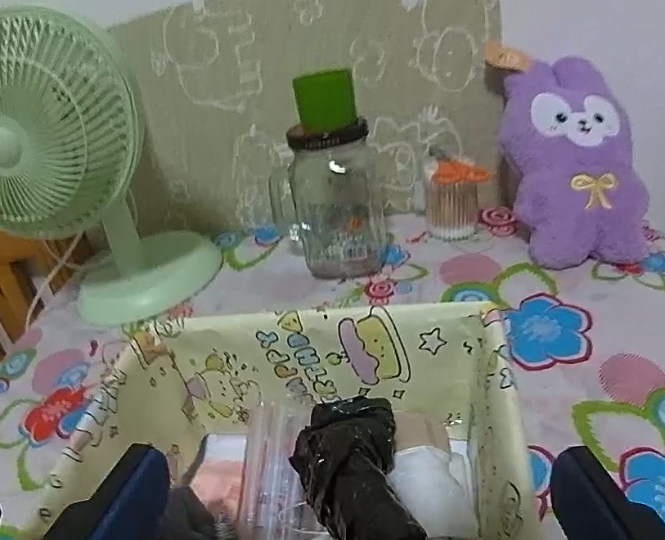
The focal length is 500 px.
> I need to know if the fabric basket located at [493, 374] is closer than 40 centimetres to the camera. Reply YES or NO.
YES.
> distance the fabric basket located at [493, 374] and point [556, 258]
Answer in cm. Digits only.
25.6
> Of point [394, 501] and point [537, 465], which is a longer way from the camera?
point [537, 465]
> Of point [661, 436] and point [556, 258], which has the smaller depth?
point [661, 436]
